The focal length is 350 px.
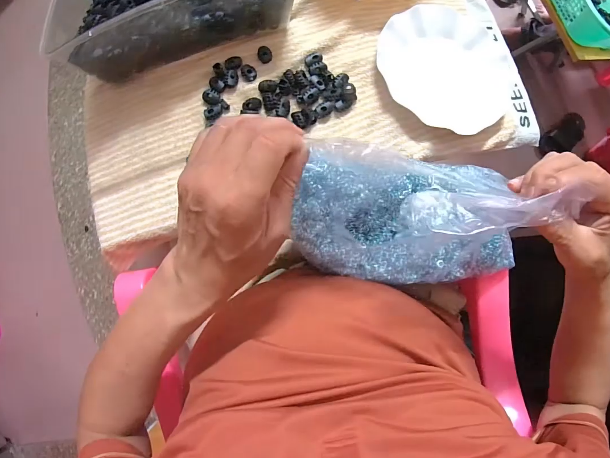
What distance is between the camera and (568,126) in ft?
2.830

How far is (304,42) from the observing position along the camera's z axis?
15.48 inches

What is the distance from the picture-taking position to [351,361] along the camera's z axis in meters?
0.257

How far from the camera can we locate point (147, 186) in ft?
1.284

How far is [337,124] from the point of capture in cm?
39.0

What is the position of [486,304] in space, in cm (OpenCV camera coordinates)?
(22.7, 9.8, 39.3)

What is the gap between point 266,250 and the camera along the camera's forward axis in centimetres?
24.0

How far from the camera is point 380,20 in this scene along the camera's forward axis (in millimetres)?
405

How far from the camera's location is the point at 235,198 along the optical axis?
20.3 cm

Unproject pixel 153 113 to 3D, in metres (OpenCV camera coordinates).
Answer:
(-0.195, -0.138, 0.391)

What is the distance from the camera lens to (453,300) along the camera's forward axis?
413mm

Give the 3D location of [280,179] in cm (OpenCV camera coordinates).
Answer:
(-1.6, -3.2, 23.1)

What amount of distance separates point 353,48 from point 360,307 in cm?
31.4
